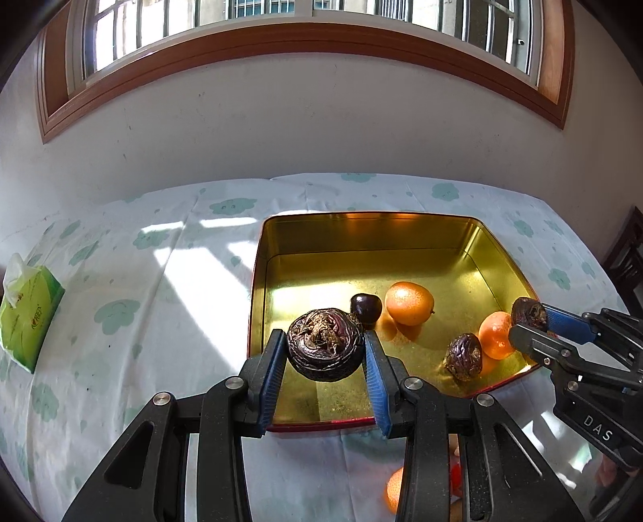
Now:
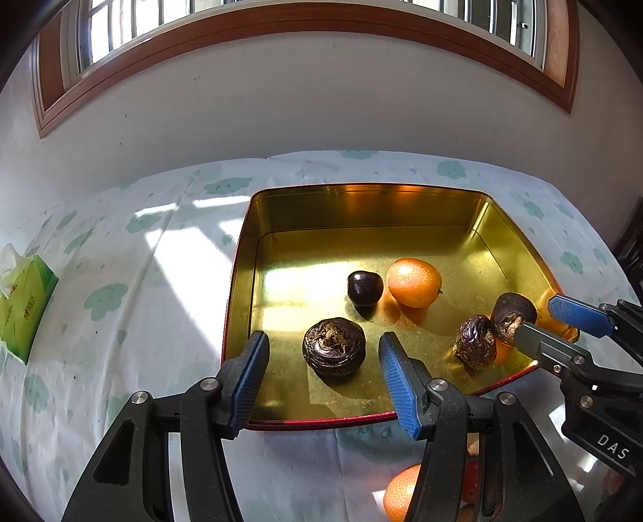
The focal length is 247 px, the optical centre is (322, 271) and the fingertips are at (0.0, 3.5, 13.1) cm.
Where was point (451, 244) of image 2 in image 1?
[444, 265]
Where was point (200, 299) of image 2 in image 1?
[213, 317]
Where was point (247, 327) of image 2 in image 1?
[260, 342]
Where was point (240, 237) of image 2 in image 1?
[256, 259]
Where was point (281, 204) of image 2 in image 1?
[289, 229]
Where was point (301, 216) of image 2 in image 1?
[306, 240]
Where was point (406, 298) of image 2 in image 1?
[402, 317]
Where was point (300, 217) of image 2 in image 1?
[306, 241]
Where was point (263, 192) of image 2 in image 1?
[273, 218]
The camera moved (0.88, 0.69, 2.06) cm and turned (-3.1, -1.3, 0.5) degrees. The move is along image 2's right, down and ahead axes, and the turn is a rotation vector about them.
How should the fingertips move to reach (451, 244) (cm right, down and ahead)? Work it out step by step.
Same point in image 1: (444, 265)
Lens distortion: too large to triangulate
Estimated depth: about 22.6 cm
Right of the camera: about 13.1 cm
Down from the camera: about -2.8 cm
From the fingertips = (right, down, depth) - fingertips = (13.1, -2.8, 22.6) - (0.0, 3.5, 13.1) = (13.1, -6.3, 9.5) cm
Would the fingertips close on that exact spot? no
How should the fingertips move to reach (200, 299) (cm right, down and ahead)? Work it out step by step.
Same point in image 1: (213, 317)
Lens distortion: too large to triangulate
Estimated depth: about 18.3 cm
Right of the camera: about -10.0 cm
Down from the camera: about 2.3 cm
From the fingertips = (right, down, depth) - fingertips = (-10.0, 2.3, 18.3) - (0.0, 3.5, 13.1) = (-10.0, -1.2, 5.2) cm
Would the fingertips close on that exact spot? no
